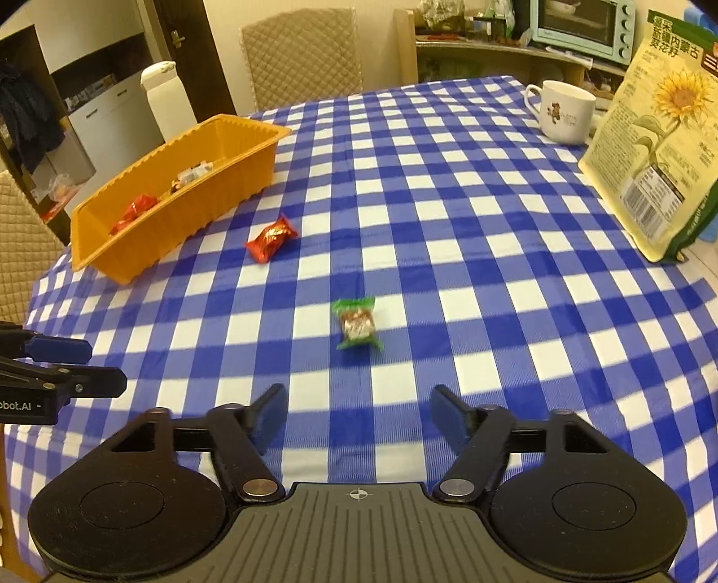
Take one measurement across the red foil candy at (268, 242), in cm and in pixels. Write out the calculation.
Real span: about 4.4 cm
Endpoints: (252, 256), (290, 225)
Span in the image = sqrt((290 - 252)^2 + (256 - 225)^2) = 49 px
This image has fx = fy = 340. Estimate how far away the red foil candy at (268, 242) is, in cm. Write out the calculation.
Depth = focal length * real span / span in the image = 340 * 4.4 / 49 = 30.5 cm
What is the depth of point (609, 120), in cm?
27.0
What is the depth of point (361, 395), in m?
0.206
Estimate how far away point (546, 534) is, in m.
0.040
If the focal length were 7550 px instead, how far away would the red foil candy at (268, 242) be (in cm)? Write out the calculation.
Depth = focal length * real span / span in the image = 7550 * 4.4 / 49 = 678.0 cm
